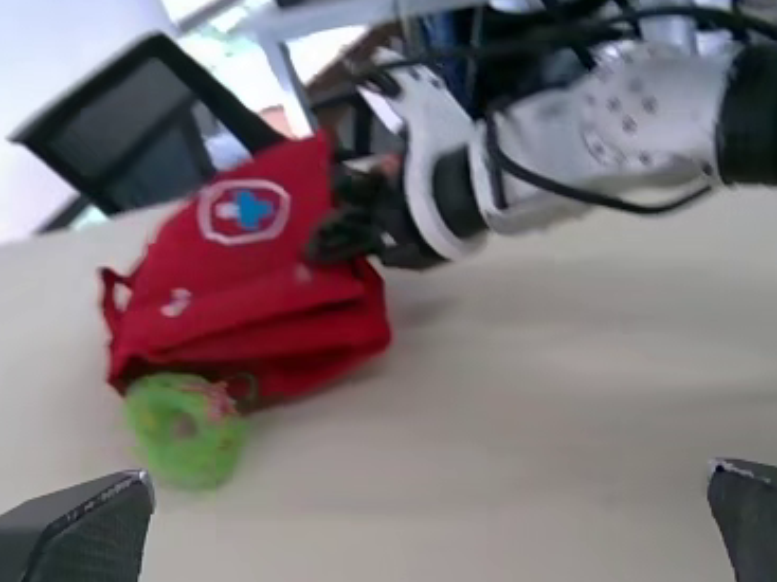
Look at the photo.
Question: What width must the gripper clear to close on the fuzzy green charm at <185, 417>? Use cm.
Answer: approx. 6.2 cm

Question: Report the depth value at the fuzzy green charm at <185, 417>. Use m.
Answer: approx. 0.442 m

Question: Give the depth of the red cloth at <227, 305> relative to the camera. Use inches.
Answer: approx. 18.5 in

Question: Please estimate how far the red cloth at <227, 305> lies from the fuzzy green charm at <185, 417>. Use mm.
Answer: approx. 72 mm

